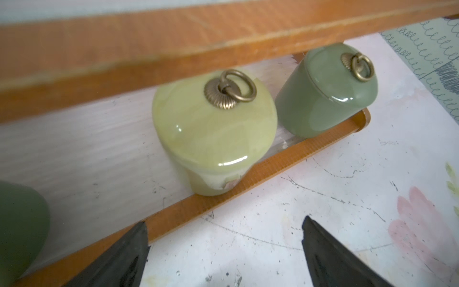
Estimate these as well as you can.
Operator: Estimate depth: the shelf rail at pixel 149,49. In cm, please.
Robot: 3.8 centimetres
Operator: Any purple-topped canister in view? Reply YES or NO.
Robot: NO
